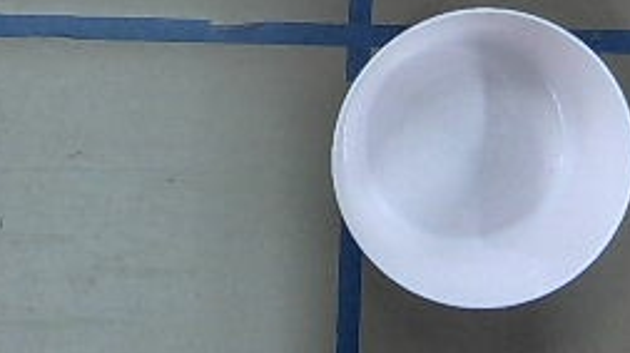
**Question:** What's the distance to the pink bowl at x=481, y=157 from the camera position? Measure in cm. A rough figure will do.
**Answer:** 50

**Question:** What gripper opening do I need for the pink bowl at x=481, y=157? Measure in cm. A rough figure will do.
**Answer:** 12

